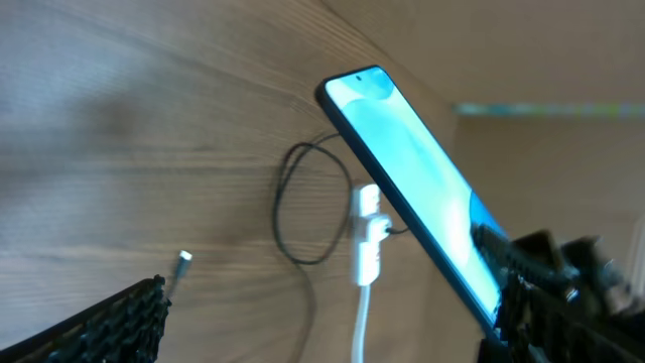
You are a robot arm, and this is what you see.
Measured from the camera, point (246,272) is 46.6 cm away.
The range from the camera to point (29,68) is 27.2 cm.
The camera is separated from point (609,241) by 73.2 cm.
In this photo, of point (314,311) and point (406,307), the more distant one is point (406,307).
